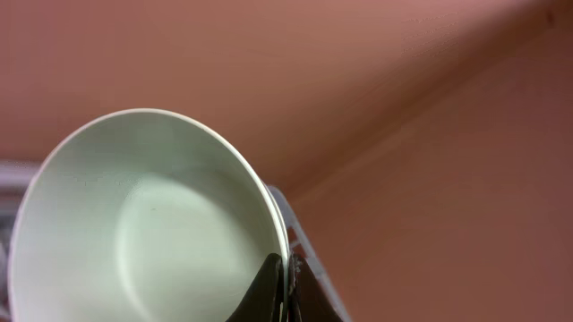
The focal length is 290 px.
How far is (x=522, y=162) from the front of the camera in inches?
20.59

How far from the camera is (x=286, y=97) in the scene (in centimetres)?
34.8

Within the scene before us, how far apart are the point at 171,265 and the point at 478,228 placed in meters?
0.586

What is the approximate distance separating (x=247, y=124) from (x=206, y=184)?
22.3 centimetres

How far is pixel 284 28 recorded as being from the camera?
254mm

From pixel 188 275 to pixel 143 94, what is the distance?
17.1 centimetres

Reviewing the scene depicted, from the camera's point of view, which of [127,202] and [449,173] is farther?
[449,173]

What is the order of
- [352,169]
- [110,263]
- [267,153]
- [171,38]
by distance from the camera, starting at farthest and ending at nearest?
[352,169], [267,153], [171,38], [110,263]

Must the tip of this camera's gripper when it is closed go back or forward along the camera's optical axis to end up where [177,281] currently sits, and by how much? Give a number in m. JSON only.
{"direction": "forward", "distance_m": 0.045}

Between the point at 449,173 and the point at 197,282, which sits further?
the point at 449,173

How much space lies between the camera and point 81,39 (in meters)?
0.186

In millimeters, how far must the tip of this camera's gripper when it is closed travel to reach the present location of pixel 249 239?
47

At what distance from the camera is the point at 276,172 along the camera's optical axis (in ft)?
1.748

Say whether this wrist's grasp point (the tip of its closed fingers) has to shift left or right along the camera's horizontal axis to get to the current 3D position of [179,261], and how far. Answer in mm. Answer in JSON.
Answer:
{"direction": "left", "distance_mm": 51}

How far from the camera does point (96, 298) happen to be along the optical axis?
126 millimetres

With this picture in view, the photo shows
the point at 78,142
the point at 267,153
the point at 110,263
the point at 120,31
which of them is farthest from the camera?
the point at 267,153

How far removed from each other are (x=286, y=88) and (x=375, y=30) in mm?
116

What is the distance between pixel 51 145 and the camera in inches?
9.77

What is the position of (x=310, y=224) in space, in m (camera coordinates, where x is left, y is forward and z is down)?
(-0.064, 0.696, 0.153)

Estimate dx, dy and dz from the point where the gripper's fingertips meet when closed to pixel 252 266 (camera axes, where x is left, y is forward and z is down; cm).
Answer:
(1.5, 4.5, 1.7)

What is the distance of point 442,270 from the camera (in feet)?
1.833

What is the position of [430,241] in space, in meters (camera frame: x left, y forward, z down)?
(-0.292, 0.576, 0.163)

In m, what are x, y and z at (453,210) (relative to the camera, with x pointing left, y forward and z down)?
(-0.332, 0.564, 0.099)

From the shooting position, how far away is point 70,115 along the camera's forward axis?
0.231 m

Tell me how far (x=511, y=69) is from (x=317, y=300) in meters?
0.677

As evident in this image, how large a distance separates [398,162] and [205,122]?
1.483 feet

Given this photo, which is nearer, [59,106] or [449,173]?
[59,106]
